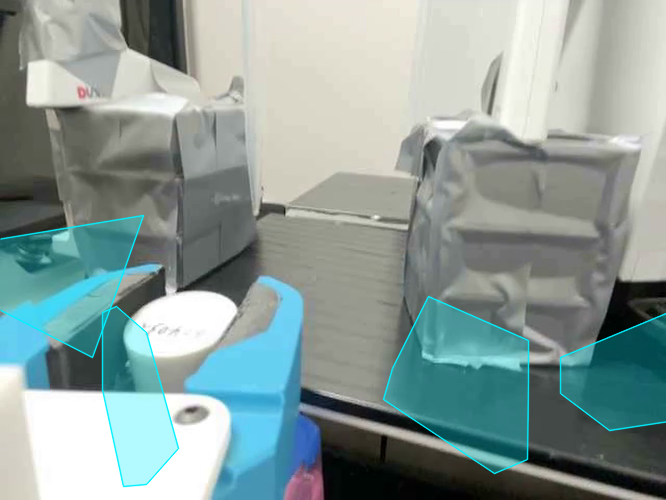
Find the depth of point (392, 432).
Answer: About 20.0 cm.
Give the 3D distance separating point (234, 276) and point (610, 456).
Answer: About 24.2 cm.
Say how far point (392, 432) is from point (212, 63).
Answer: About 109.8 cm.
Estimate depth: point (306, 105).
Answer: About 104.0 cm.
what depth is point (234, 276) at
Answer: About 32.8 cm.
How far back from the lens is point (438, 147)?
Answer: About 21.2 cm.
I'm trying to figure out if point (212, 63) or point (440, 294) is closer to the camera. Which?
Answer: Point (440, 294).
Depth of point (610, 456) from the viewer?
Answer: About 17.9 cm.
